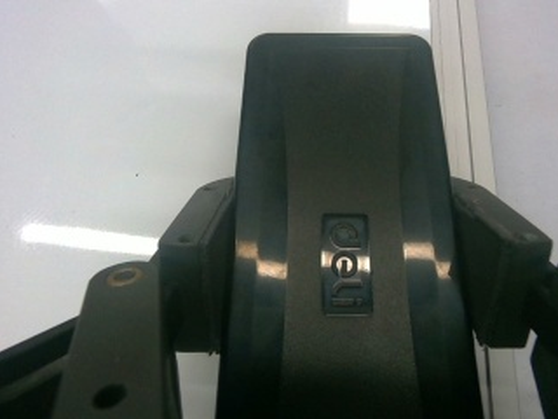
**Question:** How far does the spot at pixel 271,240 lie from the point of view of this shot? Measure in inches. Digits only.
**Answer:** 3.1

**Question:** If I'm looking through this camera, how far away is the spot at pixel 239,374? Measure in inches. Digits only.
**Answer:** 2.8

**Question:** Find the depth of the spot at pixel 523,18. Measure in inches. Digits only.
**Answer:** 6.0

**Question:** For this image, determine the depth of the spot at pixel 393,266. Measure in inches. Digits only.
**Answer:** 3.0

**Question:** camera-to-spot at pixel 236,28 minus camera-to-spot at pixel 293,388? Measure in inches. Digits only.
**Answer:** 3.3

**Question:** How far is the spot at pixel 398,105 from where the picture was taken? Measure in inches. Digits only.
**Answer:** 3.5

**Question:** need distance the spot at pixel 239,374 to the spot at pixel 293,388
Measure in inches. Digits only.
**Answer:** 0.4

